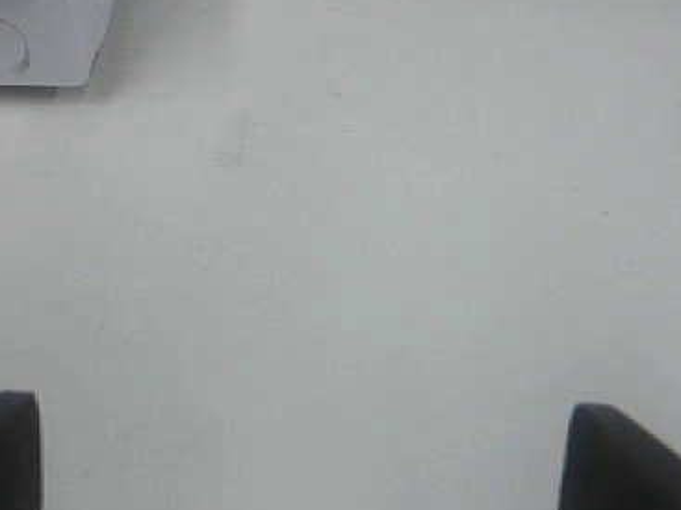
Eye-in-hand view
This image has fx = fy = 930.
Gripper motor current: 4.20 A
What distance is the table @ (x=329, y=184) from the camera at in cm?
approximately 48.7 cm
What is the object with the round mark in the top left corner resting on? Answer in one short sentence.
The grey object with the round mark is resting on a pale, lightly scuffed surface.
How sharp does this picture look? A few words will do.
Rather soft and low resolution.
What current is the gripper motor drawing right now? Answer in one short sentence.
The gripper motor is drawing 4.20 A.
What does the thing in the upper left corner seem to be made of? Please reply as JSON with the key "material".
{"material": "metal or plastic"}
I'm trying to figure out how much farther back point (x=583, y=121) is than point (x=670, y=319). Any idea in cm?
approximately 9.0 cm
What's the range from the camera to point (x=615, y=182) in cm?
approximately 49.4 cm
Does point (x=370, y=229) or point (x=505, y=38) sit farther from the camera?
point (x=505, y=38)
